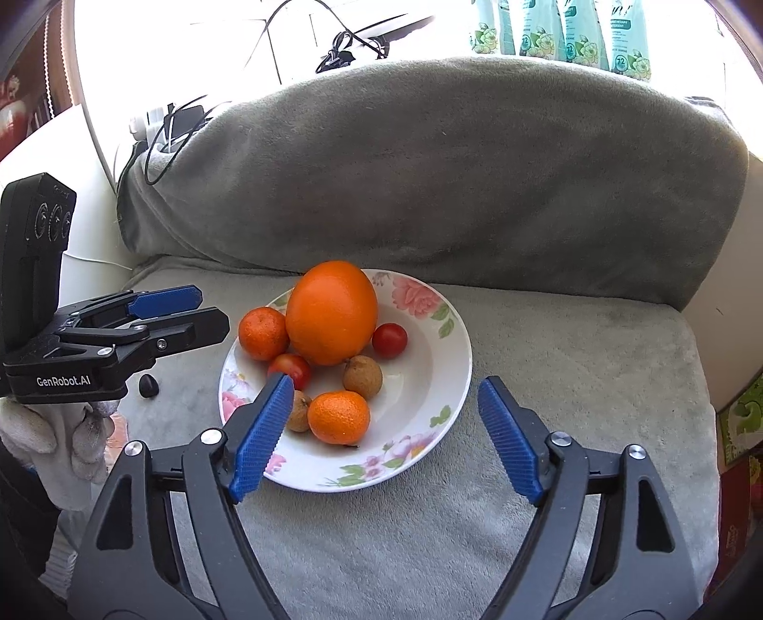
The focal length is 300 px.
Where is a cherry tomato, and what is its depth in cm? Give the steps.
Position in the image: (390, 338)
Endpoints: (376, 353), (402, 327)
Apparent size = √((402 - 376)² + (353 - 327)²) = 37 px
Real size ≈ 2.6 cm
Distance from the camera = focal length · real size / apparent size = 300 · 2.6 / 37 = 21.1 cm
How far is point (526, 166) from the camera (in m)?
0.168
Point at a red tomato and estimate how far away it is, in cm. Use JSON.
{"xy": [292, 365], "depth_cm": 19.3}
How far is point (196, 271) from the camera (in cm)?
38.0
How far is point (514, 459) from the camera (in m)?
0.072
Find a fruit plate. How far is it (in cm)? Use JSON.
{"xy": [417, 405], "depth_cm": 17.3}
